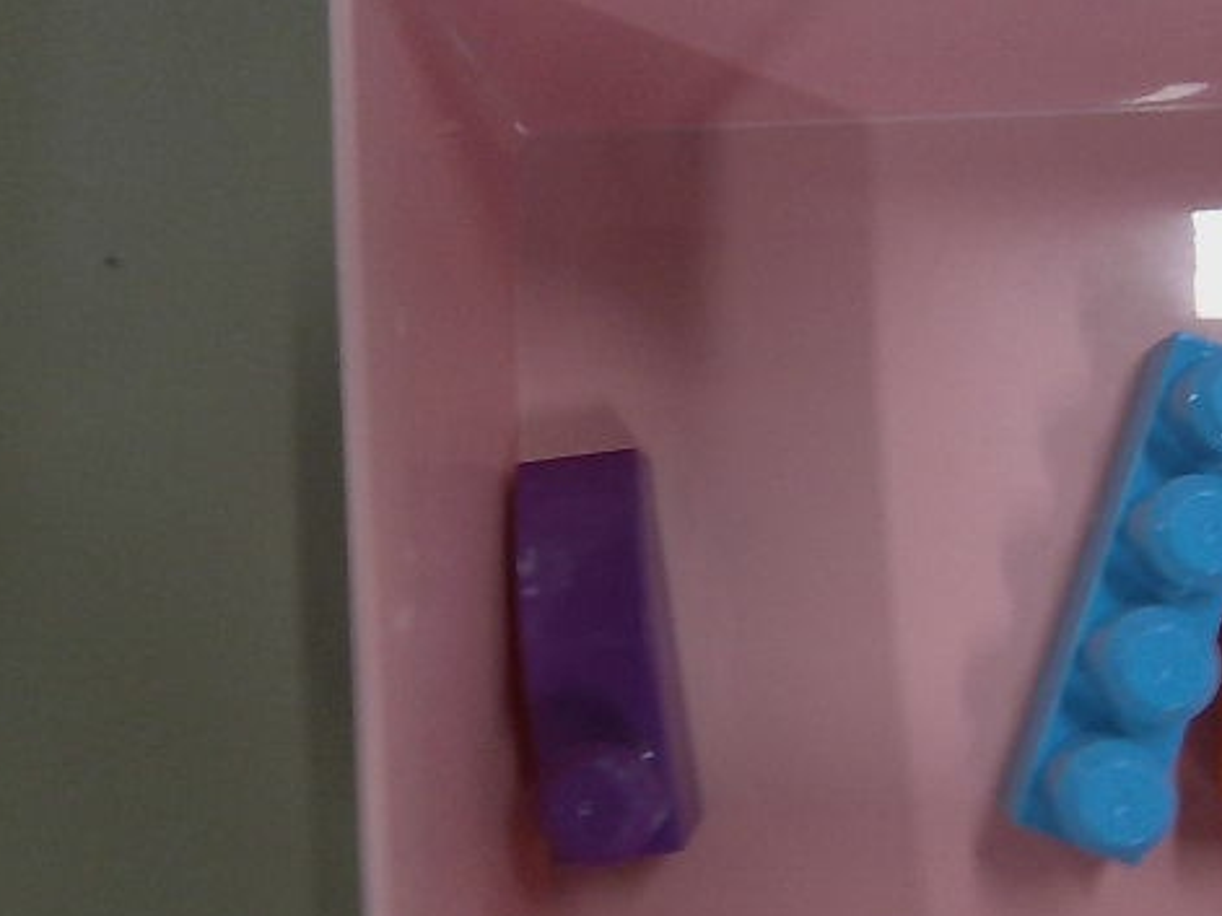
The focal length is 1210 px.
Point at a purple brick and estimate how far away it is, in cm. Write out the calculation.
Pixel: (595, 626)
Edge pixels: (573, 459), (627, 860)
Span in the image = √((627 − 573)² + (860 − 459)²) = 405 px
Actual span ≈ 9.4 cm
Distance = focal length × actual span / span in the image = 1210 × 9.4 / 405 = 28.1 cm
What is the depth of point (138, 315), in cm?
32.8
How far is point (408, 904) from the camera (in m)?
0.221
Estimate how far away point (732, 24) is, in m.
0.272
